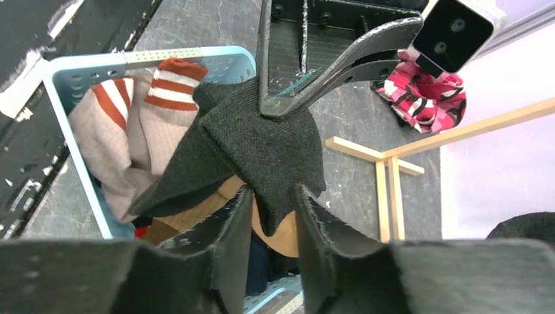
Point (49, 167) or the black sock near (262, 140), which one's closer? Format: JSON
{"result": "black sock near (262, 140)"}
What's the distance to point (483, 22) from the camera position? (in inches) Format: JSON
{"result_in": 7.1}
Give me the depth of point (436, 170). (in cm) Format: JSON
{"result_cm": 69.7}
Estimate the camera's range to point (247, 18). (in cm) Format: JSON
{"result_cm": 47.0}
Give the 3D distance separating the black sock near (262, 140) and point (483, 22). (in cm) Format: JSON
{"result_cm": 16.6}
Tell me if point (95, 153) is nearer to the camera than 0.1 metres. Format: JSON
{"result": false}
